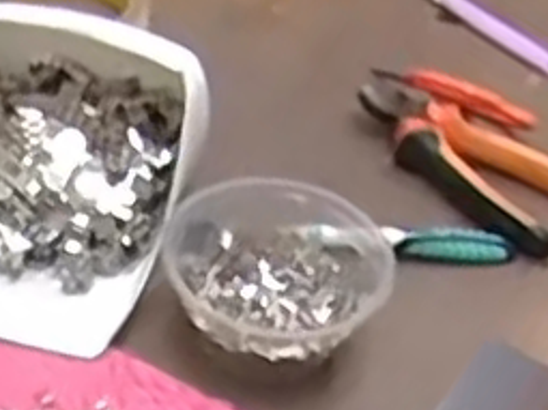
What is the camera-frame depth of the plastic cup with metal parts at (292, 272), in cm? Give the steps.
Edge pixels: (163, 271), (396, 271)
Real span across the view ≈ 11.3 cm
Span in pixels = 396 - 163 = 233 px
Focal length ≈ 1210 px
Depth = focal length · real span / span in pixels = 1210 · 11.3 / 233 = 58.7 cm
